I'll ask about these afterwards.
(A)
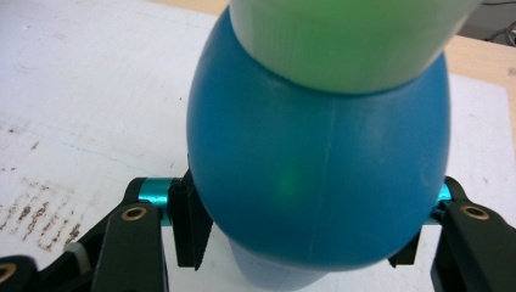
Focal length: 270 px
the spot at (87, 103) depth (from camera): 25.3 cm
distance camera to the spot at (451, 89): 26.7 cm
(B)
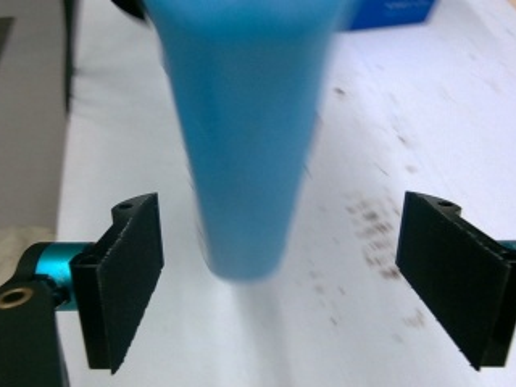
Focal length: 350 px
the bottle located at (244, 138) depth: 8.1 cm
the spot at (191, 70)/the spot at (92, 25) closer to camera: The spot at (191, 70)
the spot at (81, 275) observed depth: 6.4 cm
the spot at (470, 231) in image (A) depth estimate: 6.1 cm
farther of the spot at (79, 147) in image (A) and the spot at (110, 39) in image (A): The spot at (110, 39) in image (A)
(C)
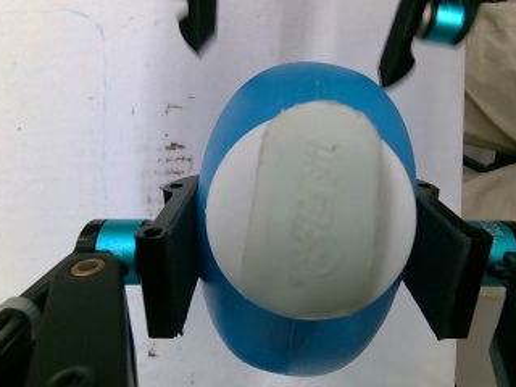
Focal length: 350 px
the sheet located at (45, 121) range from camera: 30.9 cm
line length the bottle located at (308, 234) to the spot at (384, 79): 9.6 cm
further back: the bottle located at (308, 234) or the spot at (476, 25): The spot at (476, 25)
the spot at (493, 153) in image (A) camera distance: 23.0 cm
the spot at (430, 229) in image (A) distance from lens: 19.8 cm
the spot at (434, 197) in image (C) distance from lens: 9.4 cm
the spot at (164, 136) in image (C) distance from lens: 30.0 cm
